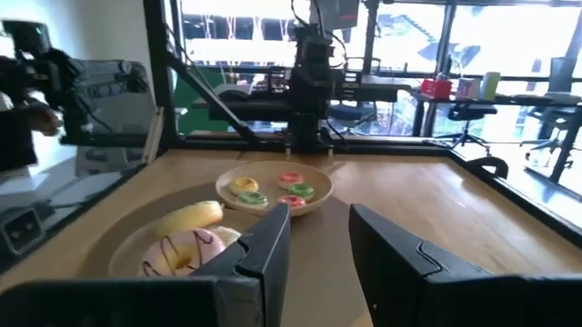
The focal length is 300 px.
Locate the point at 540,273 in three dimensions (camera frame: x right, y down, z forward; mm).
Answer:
(290, 129, 347)

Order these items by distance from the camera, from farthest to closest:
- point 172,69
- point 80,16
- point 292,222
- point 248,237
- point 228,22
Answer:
1. point 228,22
2. point 80,16
3. point 172,69
4. point 292,222
5. point 248,237

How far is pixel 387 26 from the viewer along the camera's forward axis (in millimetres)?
3174

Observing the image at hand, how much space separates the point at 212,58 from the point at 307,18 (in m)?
2.86

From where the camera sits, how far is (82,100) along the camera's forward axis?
72.2 cm

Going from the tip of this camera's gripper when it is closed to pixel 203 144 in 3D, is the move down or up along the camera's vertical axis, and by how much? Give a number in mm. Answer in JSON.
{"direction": "up", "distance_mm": 70}

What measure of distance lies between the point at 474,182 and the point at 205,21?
3271mm

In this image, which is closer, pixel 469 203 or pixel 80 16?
pixel 469 203

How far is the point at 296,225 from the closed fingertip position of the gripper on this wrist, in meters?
0.33

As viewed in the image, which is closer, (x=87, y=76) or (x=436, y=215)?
(x=436, y=215)

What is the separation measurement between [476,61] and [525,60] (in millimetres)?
488

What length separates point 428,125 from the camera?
3157mm

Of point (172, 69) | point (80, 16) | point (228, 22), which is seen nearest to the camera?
point (172, 69)

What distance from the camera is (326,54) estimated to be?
0.57 m

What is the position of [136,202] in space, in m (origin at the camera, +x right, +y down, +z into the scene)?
(-0.262, 0.061, 0.482)

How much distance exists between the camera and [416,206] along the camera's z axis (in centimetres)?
49.9

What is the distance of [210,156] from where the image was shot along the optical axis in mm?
704

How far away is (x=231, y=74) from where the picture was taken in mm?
3263

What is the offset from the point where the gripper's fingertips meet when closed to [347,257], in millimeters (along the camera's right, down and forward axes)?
(54, 97, 258)

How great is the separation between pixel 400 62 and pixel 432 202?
315.1 centimetres

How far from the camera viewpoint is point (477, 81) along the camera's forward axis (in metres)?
2.17

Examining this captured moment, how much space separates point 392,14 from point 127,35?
2683 millimetres

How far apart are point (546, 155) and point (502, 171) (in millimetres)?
3282

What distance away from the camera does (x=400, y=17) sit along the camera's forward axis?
10.292 feet

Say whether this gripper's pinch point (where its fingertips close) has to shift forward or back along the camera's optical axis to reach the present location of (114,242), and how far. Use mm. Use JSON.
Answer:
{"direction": "forward", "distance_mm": 272}

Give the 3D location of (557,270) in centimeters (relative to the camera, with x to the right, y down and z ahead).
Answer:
(31.7, 12.7, 35.4)

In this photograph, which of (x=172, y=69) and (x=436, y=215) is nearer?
(x=436, y=215)
